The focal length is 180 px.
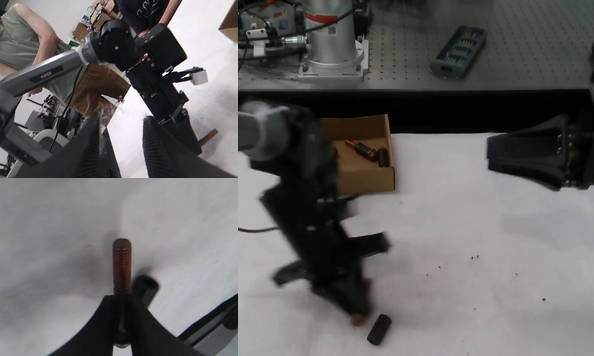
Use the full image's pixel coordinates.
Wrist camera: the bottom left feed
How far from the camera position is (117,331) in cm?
10.5

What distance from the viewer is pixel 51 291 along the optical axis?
0.107 meters

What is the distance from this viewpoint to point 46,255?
9.0 cm

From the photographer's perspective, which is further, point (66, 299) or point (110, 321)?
point (66, 299)

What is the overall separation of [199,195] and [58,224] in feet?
0.306

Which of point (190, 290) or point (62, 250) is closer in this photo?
point (62, 250)

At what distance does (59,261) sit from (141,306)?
0.162 ft

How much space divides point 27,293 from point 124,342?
0.060 metres

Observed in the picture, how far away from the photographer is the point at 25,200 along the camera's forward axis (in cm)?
7.1

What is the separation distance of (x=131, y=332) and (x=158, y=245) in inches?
2.52

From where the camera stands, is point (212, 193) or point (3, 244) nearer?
point (3, 244)

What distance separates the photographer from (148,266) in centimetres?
14.4

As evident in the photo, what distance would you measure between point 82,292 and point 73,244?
1.56 inches

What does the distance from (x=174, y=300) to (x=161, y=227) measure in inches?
4.90

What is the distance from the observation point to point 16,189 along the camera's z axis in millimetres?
67

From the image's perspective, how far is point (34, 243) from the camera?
83 mm

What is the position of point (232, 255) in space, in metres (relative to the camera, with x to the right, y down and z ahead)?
(0.138, -0.005, 0.226)

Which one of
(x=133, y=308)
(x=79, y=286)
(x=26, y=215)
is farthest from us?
(x=79, y=286)

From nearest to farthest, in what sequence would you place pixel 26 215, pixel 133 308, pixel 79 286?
pixel 26 215 < pixel 133 308 < pixel 79 286

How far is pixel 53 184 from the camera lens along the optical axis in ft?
0.237

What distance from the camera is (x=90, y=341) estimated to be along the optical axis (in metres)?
0.068

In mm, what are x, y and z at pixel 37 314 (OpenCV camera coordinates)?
(-49, 33, 112)

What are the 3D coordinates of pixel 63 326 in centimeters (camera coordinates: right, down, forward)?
(-4.0, 4.9, 13.4)
